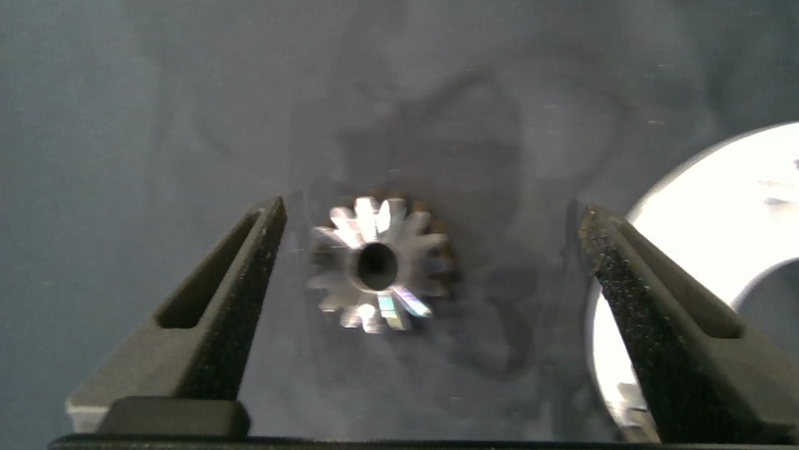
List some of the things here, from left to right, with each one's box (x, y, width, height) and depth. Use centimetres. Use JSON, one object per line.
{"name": "silver metal gear", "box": [308, 198, 144, 136], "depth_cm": 12.4}
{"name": "white ring", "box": [587, 122, 212, 307], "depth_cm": 13.0}

